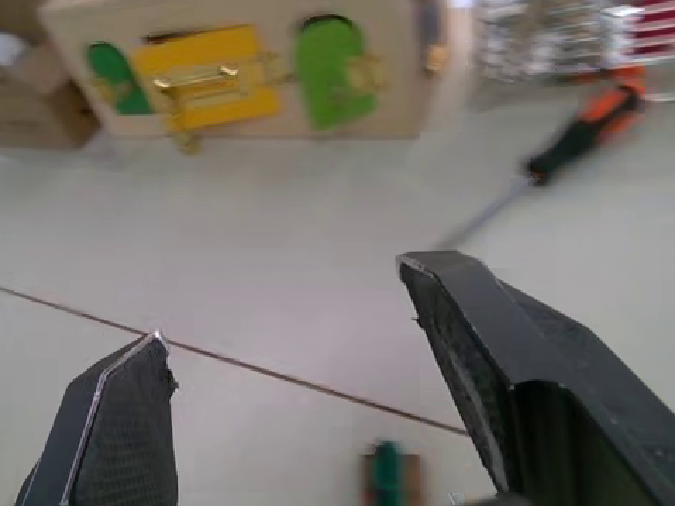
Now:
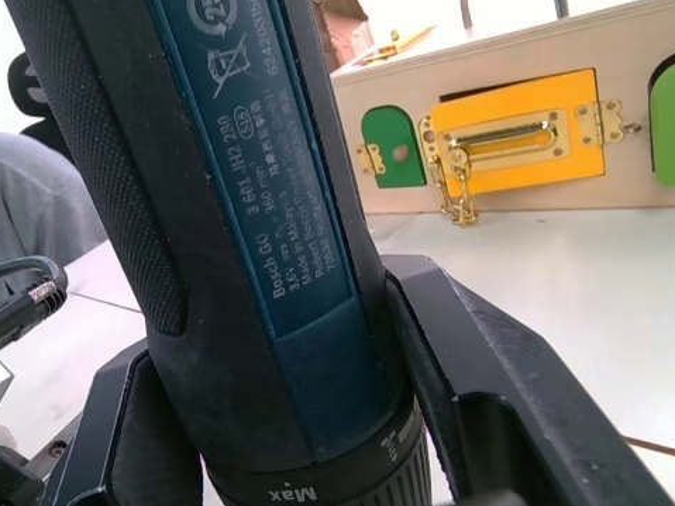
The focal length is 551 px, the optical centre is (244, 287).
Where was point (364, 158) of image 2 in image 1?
[97, 89]
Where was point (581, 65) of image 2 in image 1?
[245, 20]
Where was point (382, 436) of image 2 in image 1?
out of view
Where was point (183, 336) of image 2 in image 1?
out of view
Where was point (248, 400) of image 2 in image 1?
out of view
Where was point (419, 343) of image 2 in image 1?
on the gripper
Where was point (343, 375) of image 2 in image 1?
out of view
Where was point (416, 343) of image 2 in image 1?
on the gripper
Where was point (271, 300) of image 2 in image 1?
out of view
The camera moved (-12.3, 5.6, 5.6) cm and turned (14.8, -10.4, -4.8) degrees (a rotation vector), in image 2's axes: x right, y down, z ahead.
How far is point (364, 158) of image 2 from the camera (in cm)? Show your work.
Match in image 1: (97, 89)
Lens distortion: small
Without the rotation = (97, 89) rotated by (-14.8, 10.4, 4.8) degrees = (216, 236)
Disparity in x = 216 - 364 = -148 px
Pixels from centre = 216 - 244 = -28 px
Depth = (focal length · move right - pixels from centre · move ahead) / disparity = (551 · (-12.3) - (-28) · 5.6) / (-148) = (-6777.3 - (-156.8)) / (-148) = -6620.5 / (-148) = 44.7 cm
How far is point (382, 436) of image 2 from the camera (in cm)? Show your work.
Match in image 1: out of view, so can't triangulate
Depth ≈ 7.7 cm
